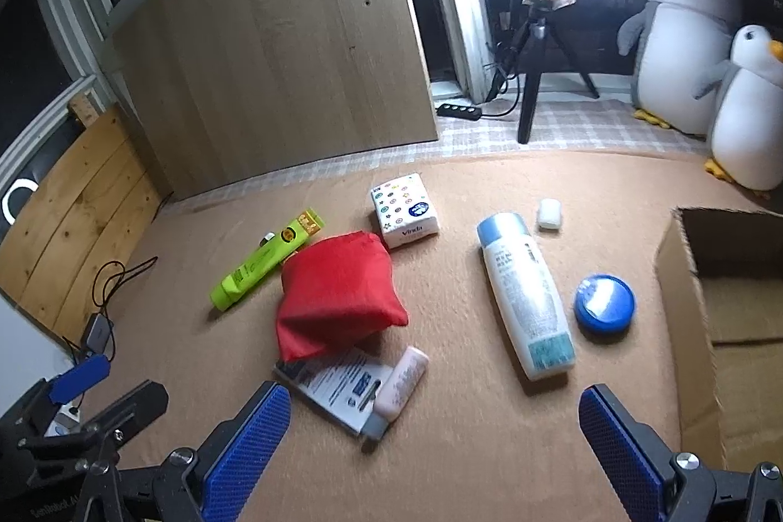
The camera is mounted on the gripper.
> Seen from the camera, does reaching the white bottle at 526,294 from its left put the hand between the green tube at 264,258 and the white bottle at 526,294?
yes
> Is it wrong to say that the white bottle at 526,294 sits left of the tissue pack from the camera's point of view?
yes
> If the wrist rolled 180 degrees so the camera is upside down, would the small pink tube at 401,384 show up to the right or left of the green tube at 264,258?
left
